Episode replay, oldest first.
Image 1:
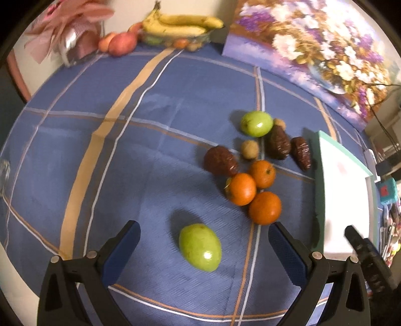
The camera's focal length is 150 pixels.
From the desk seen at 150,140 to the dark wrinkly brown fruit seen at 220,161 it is ten centimetres.
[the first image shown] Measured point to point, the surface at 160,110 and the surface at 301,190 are twenty-five centimetres apart.
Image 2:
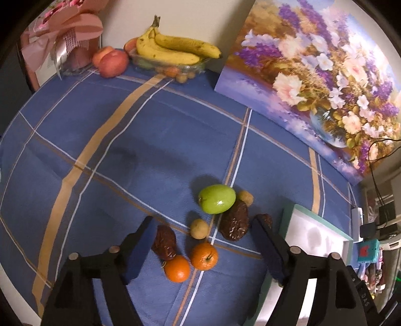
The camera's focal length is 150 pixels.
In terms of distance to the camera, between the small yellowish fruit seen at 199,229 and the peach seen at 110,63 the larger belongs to the peach.
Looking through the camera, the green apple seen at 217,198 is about nineteen centimetres away.
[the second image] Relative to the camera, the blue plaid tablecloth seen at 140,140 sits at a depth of twenty-three centimetres.
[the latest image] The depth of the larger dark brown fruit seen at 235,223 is nineteen centimetres.
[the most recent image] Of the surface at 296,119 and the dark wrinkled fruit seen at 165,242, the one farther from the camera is the surface at 296,119.
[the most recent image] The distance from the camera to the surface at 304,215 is twenty-four centimetres.
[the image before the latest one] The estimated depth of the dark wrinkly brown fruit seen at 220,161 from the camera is sixteen centimetres.
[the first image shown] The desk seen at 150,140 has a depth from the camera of nineteen centimetres.
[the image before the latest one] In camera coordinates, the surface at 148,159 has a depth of eighteen centimetres.
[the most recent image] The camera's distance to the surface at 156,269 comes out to seventeen centimetres.
